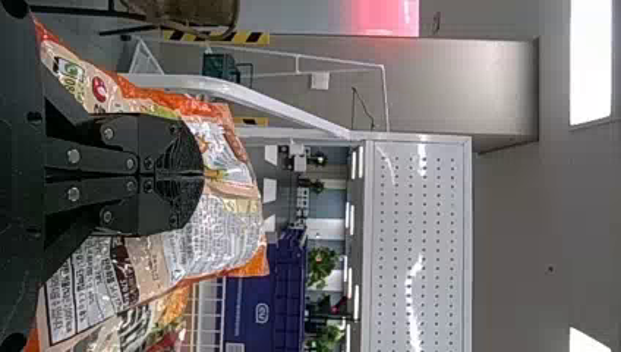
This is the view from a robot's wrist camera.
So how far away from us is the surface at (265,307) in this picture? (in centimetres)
That's 118.5 centimetres.
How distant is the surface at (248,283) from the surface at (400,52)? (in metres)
About 1.899 metres, straight-line.
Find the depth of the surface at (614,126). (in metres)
It's about 1.645 metres away.
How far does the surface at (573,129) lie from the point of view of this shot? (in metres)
1.901 metres.
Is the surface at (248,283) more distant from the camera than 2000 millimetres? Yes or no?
no
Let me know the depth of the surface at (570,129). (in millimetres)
I'd say 1917 millimetres.
